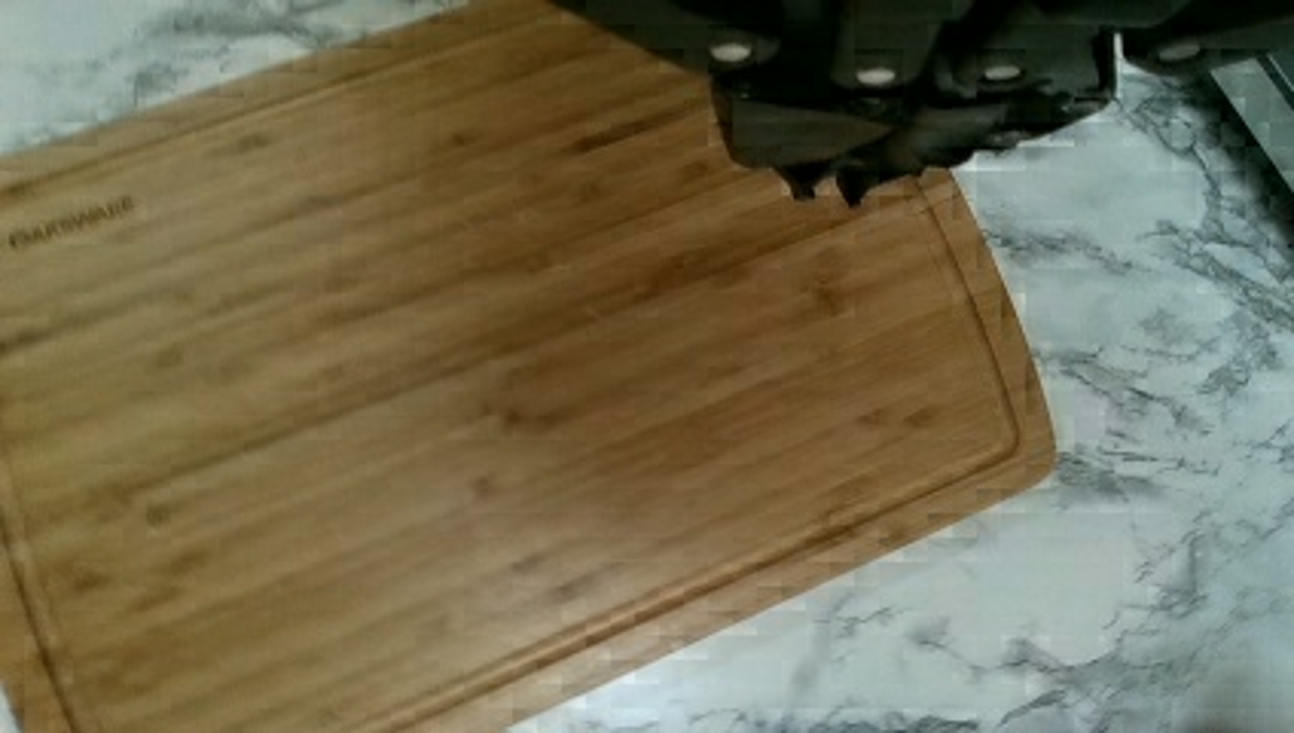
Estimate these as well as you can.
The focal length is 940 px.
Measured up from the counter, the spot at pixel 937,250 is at 0.6 inches.
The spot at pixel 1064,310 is 0.0 inches above the counter.
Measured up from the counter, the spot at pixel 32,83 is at 0.0 inches.
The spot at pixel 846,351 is 0.7 inches above the counter.
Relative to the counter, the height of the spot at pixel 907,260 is 0.7 inches.
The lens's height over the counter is 15.5 inches.
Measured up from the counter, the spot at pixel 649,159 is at 0.6 inches.
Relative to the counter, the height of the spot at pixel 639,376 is 0.6 inches.
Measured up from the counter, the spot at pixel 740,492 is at 0.7 inches.
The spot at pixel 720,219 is 0.6 inches above the counter.
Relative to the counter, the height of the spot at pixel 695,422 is 0.6 inches.
